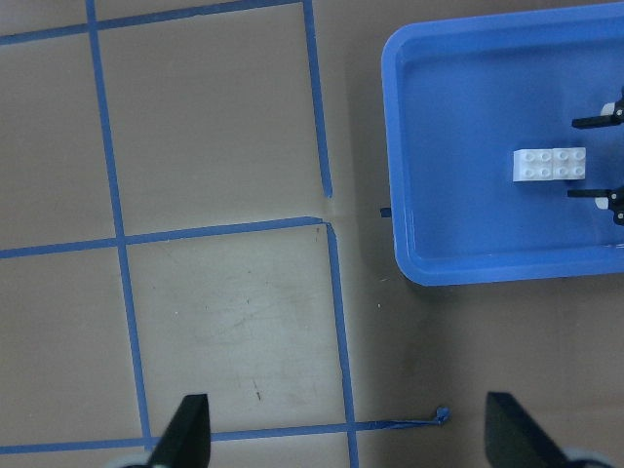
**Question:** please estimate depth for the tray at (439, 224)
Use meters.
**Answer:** Approximately 0.493 meters.

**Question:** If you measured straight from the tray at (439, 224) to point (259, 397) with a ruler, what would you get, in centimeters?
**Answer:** I'd say 28.3 centimeters.

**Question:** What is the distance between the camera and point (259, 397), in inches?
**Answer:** Approximately 20.6 inches.

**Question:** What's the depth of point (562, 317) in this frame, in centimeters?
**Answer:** The depth is 49.2 centimeters.

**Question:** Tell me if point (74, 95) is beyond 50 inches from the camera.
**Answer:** No

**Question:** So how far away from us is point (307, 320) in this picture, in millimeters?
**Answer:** The depth is 512 millimeters.

